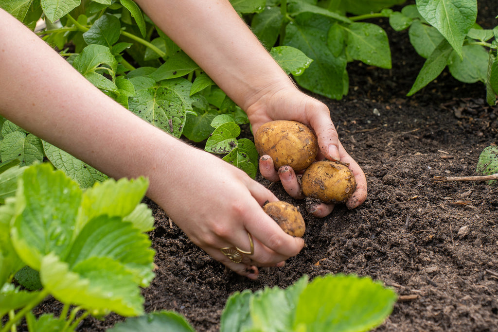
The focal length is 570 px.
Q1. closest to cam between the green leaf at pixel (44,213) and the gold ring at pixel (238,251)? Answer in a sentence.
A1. Checking the green leaf at pixel (44,213) against the gold ring at pixel (238,251), the one with less depth is the green leaf.

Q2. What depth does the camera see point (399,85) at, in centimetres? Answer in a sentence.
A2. The distance from the camera to point (399,85) is 79.9 centimetres.

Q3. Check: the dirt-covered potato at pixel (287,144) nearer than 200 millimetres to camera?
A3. Nope.

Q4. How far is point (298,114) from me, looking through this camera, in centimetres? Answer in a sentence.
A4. Looking through the camera, point (298,114) is about 57.3 centimetres away.

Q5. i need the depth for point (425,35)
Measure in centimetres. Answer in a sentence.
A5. Along the camera's viewing axis, point (425,35) is 72.9 centimetres out.

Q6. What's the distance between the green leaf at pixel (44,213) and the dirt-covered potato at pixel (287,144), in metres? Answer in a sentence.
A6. Taking depth into account, the green leaf at pixel (44,213) and the dirt-covered potato at pixel (287,144) are 0.252 metres apart.

